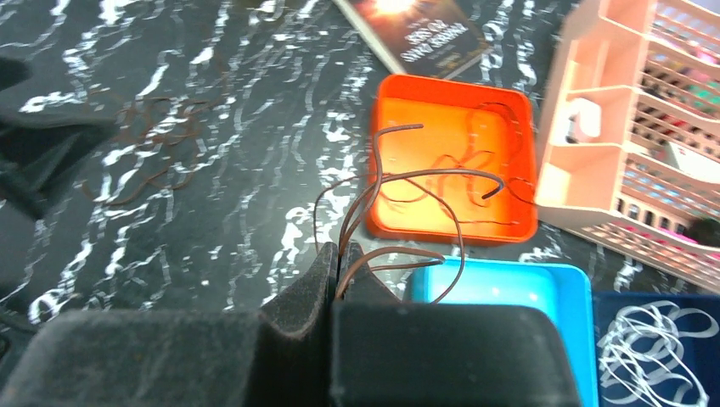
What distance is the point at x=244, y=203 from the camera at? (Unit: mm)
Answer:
424 mm
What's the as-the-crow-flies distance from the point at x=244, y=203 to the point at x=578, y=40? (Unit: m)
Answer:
0.48 m
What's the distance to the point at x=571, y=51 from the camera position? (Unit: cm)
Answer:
49 cm
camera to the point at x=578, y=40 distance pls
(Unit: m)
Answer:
0.49 m
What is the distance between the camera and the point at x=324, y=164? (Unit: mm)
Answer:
448 mm
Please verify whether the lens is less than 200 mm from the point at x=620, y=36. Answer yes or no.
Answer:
No
